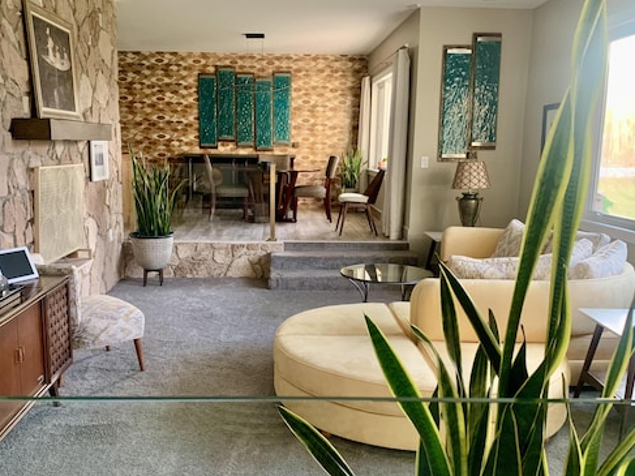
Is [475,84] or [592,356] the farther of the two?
[475,84]

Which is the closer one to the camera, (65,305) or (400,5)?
(65,305)

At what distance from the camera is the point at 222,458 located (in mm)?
2285

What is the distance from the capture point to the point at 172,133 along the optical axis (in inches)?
368

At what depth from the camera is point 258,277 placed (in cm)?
616

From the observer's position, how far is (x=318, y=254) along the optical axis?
20.0ft

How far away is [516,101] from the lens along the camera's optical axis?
19.6 feet

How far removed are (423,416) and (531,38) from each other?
5.74 meters

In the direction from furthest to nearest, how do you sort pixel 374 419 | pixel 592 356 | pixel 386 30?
pixel 386 30, pixel 592 356, pixel 374 419

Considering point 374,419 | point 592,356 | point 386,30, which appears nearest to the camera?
point 374,419

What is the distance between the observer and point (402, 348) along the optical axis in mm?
2828

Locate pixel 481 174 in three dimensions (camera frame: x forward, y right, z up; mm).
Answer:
(5474, 1510, 587)

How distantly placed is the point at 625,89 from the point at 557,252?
4.25 meters

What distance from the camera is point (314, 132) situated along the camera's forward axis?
9.56 m

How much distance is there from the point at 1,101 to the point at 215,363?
199cm

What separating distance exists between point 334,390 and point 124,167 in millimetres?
5478

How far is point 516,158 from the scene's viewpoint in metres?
6.08

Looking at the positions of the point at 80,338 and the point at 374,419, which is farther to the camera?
the point at 80,338

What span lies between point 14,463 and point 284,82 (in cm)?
781

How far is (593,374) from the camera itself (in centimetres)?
305

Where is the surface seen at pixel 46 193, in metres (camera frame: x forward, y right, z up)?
(3.77, -1.80, 0.29)

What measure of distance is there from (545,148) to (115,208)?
548cm

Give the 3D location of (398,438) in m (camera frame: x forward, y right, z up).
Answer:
(2.43, 0.34, -0.84)
